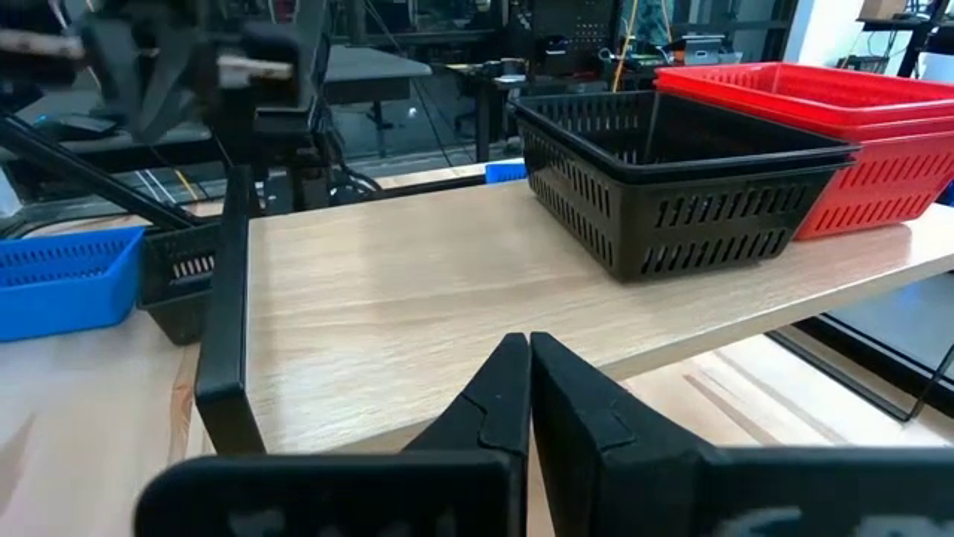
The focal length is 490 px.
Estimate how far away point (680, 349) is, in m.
0.190
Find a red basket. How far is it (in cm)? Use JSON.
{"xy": [835, 127], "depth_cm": 21.4}
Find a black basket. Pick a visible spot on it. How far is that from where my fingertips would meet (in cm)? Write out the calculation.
Where the fingertips would meet: pixel (535, 354), depth ≈ 10.9 cm
Black basket: pixel (671, 179), depth ≈ 18.4 cm
Forward = object depth - fingertip depth = 18.4 - 10.9 = 7.5 cm
Right of the fingertips ≈ 5.9 cm
Down from the fingertips ≈ -5.3 cm
Distance = sqrt(forward^2 + right^2 + down^2) = sqrt(7.5^2 + 5.9^2 + (-5.3)^2) = 10.9 cm
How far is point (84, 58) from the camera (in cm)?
29.3
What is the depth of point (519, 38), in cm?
271.0
